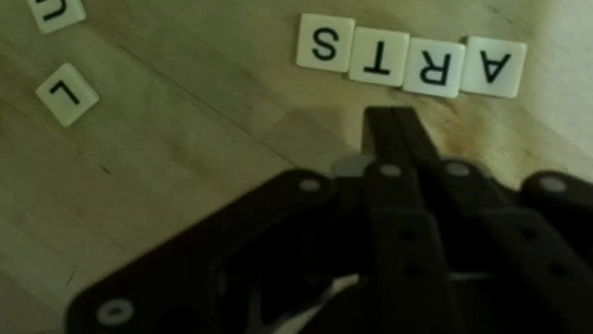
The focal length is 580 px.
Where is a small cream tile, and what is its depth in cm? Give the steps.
Location: (67, 94)
Endpoints: (51, 75), (82, 113)
Span in pixels = √((82 − 51)² + (113 − 75)²) = 49 px
Actual span ≈ 1.9 cm
Depth = focal length × actual span / span in pixels = 580 × 1.9 / 49 = 22.5 cm
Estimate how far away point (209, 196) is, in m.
0.227
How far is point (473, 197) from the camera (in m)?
0.116
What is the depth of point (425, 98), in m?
0.202
